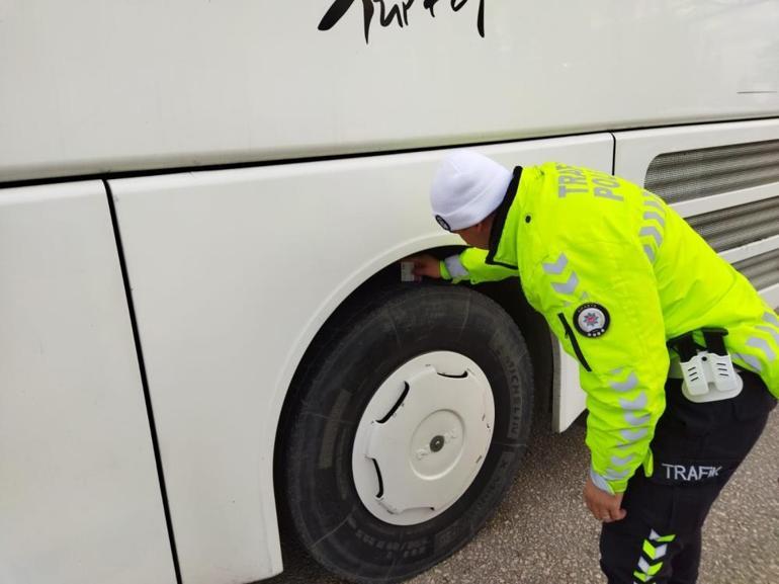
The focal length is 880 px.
- Tell me how far into the scene the bus side panel near [260, 313] sits, measured from the camera.
- 7.8 feet.
- What's the depth to the white hubcap?
- 9.1 feet.
- How much further away from here is the surface at [565, 380] than the surface at [160, 81]?
- 3.5 feet.
